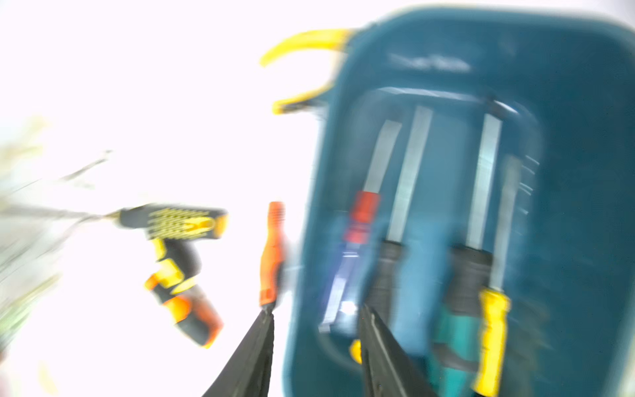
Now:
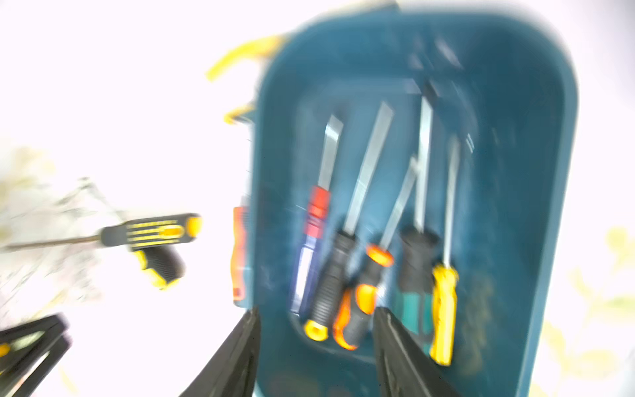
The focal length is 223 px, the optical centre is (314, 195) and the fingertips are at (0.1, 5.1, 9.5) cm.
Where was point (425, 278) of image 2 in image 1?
[479, 300]
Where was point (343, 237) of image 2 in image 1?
[389, 247]
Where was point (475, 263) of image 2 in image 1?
[529, 287]
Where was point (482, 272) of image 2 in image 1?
[536, 297]
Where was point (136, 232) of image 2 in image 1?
[160, 217]
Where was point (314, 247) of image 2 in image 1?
[356, 255]
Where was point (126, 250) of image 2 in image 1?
[143, 235]
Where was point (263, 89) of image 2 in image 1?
[343, 74]
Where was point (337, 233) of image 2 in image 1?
[381, 242]
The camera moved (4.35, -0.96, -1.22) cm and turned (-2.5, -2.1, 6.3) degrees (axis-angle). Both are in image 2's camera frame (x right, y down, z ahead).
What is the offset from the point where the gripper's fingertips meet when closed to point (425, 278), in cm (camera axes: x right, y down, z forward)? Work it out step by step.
Match in image 1: (479, 300)
Lens distortion: small
With the camera's turn undone = (479, 300) rotated by (2.5, 2.1, -6.3) degrees = (499, 272)
Parallax in x = 499 - 425 = 74 px
Pixels from centre = 499 - 314 = 185 px
Depth = (focal length × move right - pixels from centre × move ahead) / parallax = (223 × 4.35 - 185 × (-1.22)) / 74 = (970.05 - (-225.7)) / 74 = 1195.75 / 74 = 16.2 cm
Right of the camera ≈ 8.1 cm
Down from the camera ≈ 5.6 cm
From the fingertips = (right, down, depth) - fingertips = (8.1, 5.6, 16.2) - (0.1, 5.1, 9.5) = (8.0, 0.5, 6.7) cm
Would the fingertips close on that exact spot? no
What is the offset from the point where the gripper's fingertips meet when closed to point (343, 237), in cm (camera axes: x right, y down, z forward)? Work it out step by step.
Match in image 1: (389, 247)
Lens distortion: small
With the camera's turn undone = (389, 247) rotated by (2.5, 2.1, -6.3) degrees = (402, 228)
Parallax in x = 402 - 343 = 59 px
Pixels from centre = 402 - 314 = 88 px
Depth = (focal length × move right - pixels from centre × move ahead) / parallax = (223 × 4.35 - 88 × (-1.22)) / 59 = (970.05 - (-107.36)) / 59 = 1077.41 / 59 = 18.3 cm
Right of the camera ≈ 2.4 cm
Down from the camera ≈ 3.2 cm
From the fingertips = (right, down, depth) - fingertips = (2.4, 3.2, 18.3) - (0.1, 5.1, 9.5) = (2.3, -1.9, 8.8) cm
Would the fingertips close on that exact spot? no
